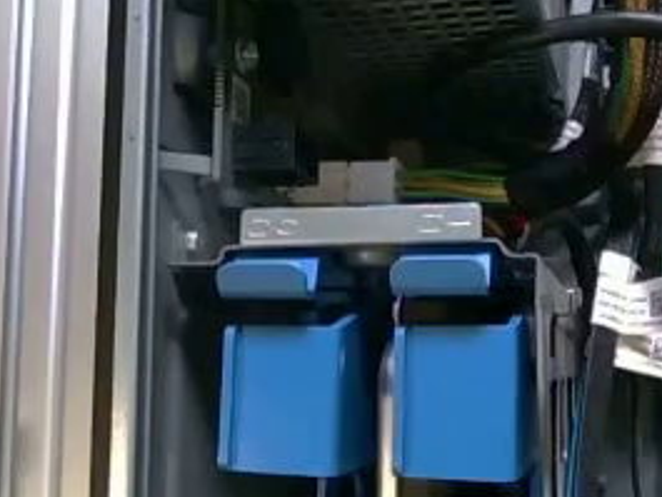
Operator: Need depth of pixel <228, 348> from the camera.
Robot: It's about 17.8 cm away.
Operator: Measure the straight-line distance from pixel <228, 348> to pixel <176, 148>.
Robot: Looks like 4.0 cm.
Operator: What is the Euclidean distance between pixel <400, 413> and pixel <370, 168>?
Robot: I get 8.0 cm.
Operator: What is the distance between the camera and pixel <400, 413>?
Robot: Depth: 16.7 cm.
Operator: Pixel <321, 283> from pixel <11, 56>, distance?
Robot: Close to 26.3 cm.
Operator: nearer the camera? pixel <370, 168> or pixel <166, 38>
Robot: Closer: pixel <166, 38>
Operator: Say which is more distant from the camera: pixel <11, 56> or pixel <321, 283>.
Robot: Pixel <11, 56>, I'd say.
